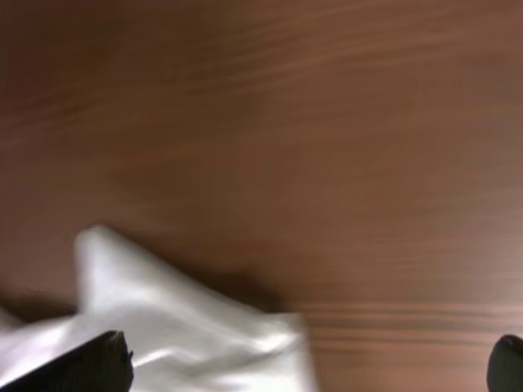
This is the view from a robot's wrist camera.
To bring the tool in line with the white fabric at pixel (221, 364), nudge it left.
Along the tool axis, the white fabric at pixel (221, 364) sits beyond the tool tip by 13.6 cm.
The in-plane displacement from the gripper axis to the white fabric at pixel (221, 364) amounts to 6.4 cm to the left and 14.5 cm down.
